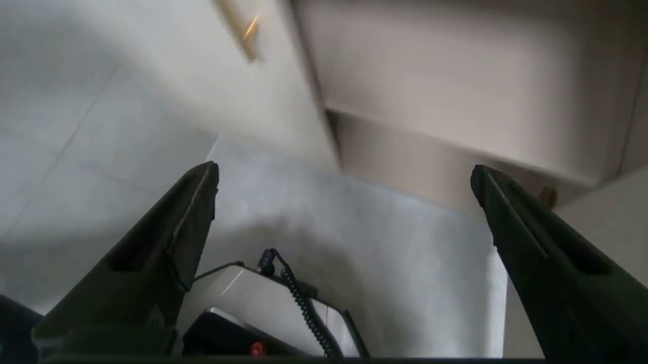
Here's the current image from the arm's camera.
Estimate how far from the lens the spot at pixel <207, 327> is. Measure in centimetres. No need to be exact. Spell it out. sixty centimetres
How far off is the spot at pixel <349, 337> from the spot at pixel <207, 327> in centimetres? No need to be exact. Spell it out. twenty-six centimetres
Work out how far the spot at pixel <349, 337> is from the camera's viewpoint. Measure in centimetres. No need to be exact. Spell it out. fifty-seven centimetres
